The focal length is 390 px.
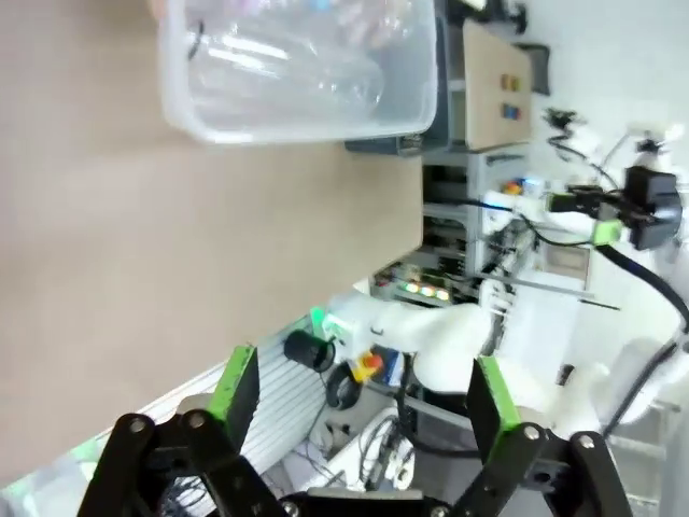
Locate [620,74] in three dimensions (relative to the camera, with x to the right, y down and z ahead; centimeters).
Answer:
(228.8, -157.2, 238.7)

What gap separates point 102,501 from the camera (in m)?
0.065

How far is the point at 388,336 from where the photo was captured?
904mm

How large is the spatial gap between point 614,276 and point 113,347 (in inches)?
141.99

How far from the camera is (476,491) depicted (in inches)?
2.93

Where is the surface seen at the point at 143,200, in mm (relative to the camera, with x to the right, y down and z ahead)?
(-262, -83, 459)

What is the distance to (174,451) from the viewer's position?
0.088 m

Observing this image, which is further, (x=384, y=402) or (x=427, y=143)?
(x=384, y=402)

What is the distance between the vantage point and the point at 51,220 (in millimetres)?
366

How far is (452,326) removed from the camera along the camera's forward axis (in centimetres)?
85.9

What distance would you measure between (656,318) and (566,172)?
1.556 m

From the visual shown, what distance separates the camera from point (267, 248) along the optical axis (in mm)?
643

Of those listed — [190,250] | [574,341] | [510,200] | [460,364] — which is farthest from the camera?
[574,341]

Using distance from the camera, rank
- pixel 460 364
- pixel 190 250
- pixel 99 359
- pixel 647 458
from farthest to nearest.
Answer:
pixel 647 458 > pixel 460 364 > pixel 190 250 > pixel 99 359

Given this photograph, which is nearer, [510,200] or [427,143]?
[427,143]

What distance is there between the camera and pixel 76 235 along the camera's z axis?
0.395 metres

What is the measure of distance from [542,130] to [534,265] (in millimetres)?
1212

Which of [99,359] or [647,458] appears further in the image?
[647,458]

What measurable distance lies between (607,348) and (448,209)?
250.7 centimetres

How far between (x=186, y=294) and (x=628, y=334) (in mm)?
3724

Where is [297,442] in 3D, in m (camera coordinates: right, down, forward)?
(-0.136, 0.510, 1.037)

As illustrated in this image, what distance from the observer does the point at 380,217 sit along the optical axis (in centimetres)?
88.1

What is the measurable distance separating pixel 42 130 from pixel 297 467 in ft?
3.367
